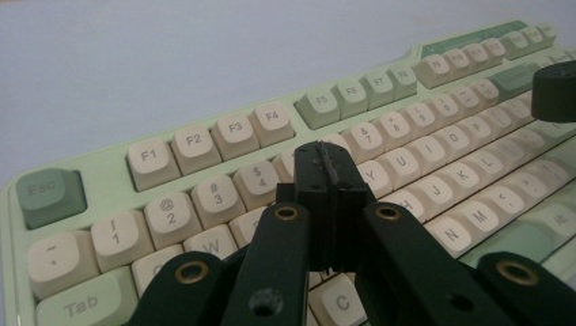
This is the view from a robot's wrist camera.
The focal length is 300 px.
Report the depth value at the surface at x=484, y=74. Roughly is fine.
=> The camera is 20 centimetres from the surface at x=484, y=74.
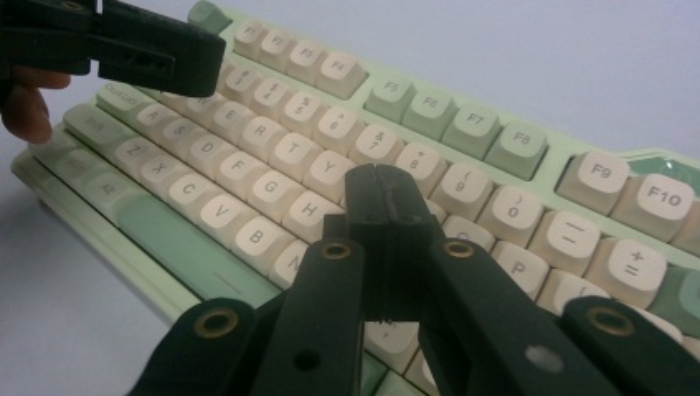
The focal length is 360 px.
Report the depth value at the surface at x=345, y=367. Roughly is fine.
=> The camera is 5 centimetres from the surface at x=345, y=367.
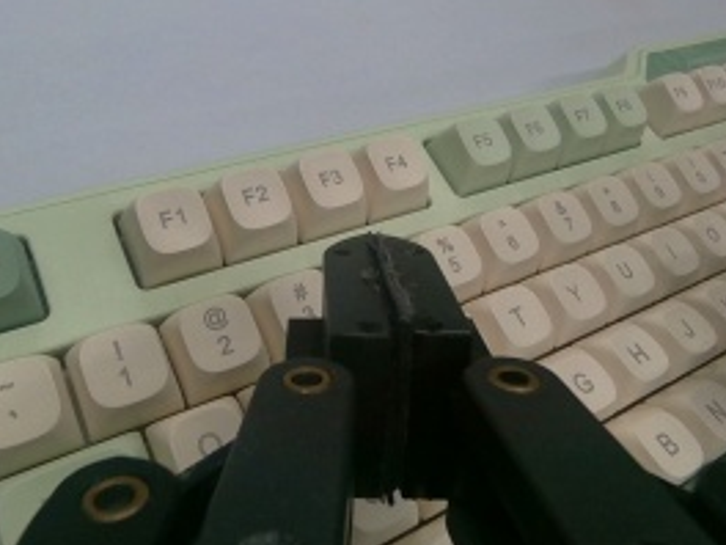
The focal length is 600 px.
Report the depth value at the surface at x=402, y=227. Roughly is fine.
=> The camera is 15 centimetres from the surface at x=402, y=227.
